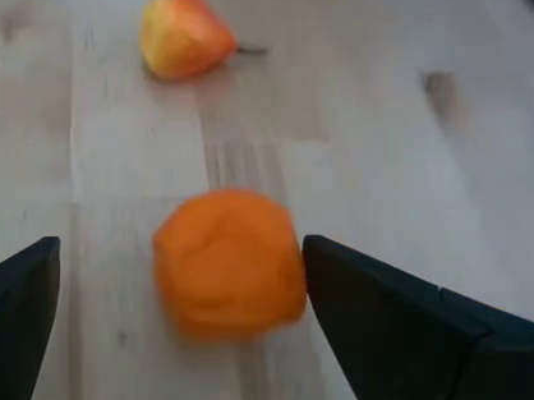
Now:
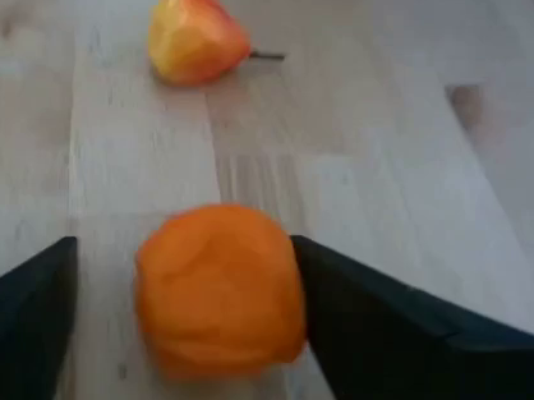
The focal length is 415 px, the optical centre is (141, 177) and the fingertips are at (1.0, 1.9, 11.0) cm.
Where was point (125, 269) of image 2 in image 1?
[124, 249]
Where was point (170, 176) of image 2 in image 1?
[163, 165]
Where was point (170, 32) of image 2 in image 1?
[159, 32]
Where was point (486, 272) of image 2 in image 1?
[450, 249]
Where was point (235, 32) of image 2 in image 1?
[219, 31]
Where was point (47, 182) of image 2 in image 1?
[52, 172]
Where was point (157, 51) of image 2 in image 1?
[148, 49]
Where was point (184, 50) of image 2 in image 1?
[172, 49]
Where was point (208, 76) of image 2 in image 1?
[196, 71]
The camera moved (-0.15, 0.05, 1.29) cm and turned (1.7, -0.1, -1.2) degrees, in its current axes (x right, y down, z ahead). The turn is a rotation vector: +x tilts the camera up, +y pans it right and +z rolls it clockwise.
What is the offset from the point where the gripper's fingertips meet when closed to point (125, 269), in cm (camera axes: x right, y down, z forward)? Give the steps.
Match in image 1: (124, 249)
Lens distortion: small
With the camera's turn undone = (124, 249) rotated by (-1.7, 0.1, 1.2) degrees = (123, 261)
Disparity in y = 261 − 269 = -8 px, too small to triangulate
Depth by eye ≈ 11.6 cm
Right of the camera = (x − centre x) × depth ÷ focal length = (125 − 141) × 11.6 ÷ 415 = -0.4 cm
Down from the camera = (y − centre y) × depth ÷ focal length = (269 − 177) × 11.6 ÷ 415 = 2.6 cm
Offset = (right, down, depth) − fingertips = (-0.4, 2.6, 11.6) − (1.0, 1.9, 11.0) = (-1.4, 0.7, 0.6) cm
Between the fingers? yes
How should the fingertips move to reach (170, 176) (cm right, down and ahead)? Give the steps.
Match in image 1: (163, 165)
Lens distortion: small
With the camera's turn undone = (163, 165) rotated by (-1.7, 0.1, 1.2) degrees = (164, 178)
Disparity in x = 164 − 170 = -6 px, too small to triangulate
Depth by eye ≈ 13.1 cm
Right of the camera = (x − centre x) × depth ÷ focal length = (170 − 141) × 13.1 ÷ 415 = 0.9 cm
Down from the camera = (y − centre y) × depth ÷ focal length = (176 − 177) × 13.1 ÷ 415 = 0.0 cm
Offset = (right, down, depth) − fingertips = (0.9, 0.0, 13.1) − (1.0, 1.9, 11.0) = (-0.1, -1.9, 2.1) cm
Between the fingers? no
